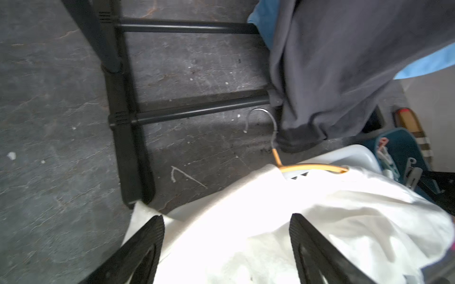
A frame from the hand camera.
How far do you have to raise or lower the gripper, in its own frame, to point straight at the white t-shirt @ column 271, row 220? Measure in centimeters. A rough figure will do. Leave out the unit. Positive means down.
9
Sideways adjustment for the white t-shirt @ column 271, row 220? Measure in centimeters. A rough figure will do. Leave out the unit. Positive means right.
5
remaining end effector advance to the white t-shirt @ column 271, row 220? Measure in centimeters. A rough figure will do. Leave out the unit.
7
